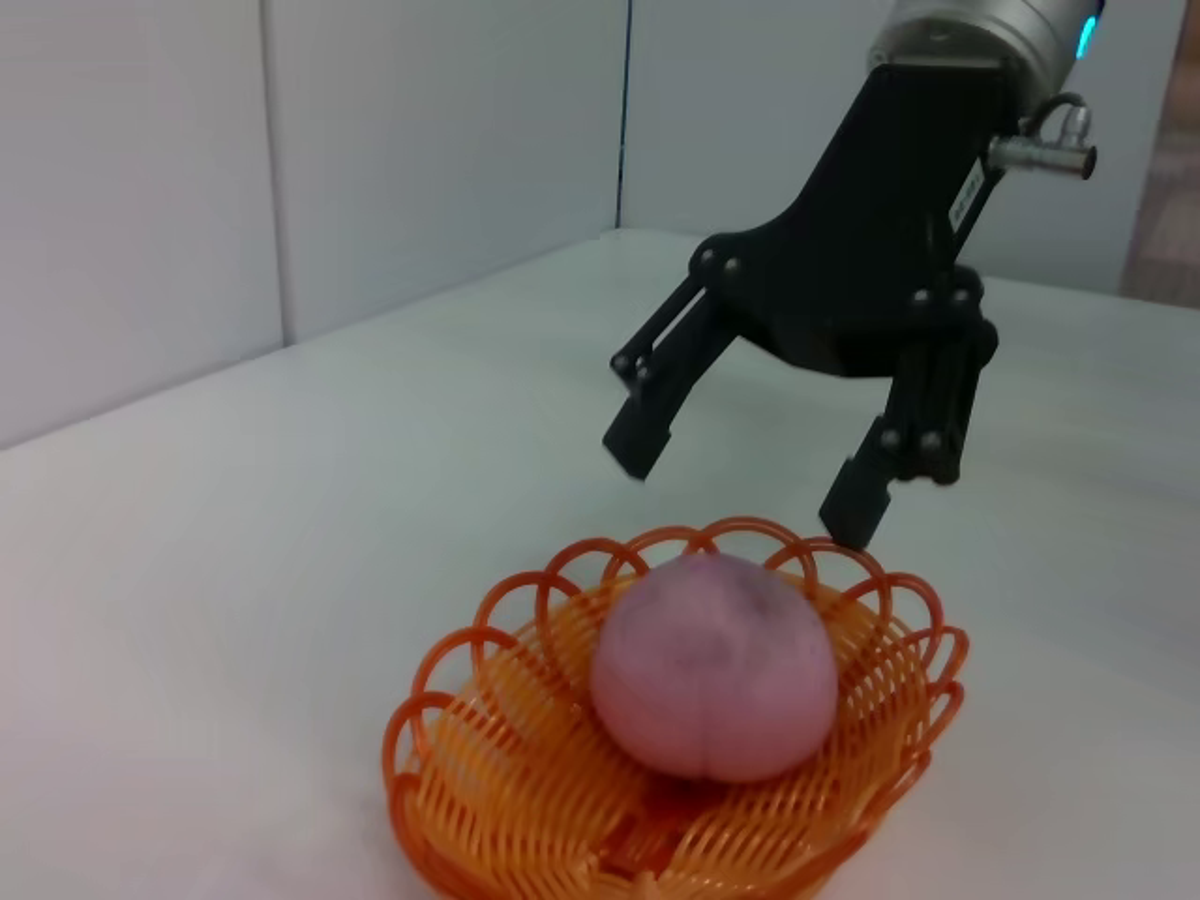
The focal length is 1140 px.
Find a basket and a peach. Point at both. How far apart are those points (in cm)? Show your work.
Basket: at (492, 747), depth: about 27.9 cm
Peach: at (713, 660), depth: about 26.9 cm
Offset in the image plane: about 5.8 cm
Depth offset = 27.9 - 26.9 = 1.0 cm
Total distance = sqrt(offset in the image plane^2 + depth offset^2) = sqrt(5.8^2 + 1.0^2) = 5.9 cm
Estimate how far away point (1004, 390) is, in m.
0.56
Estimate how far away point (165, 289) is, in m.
0.52
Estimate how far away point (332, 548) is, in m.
0.41
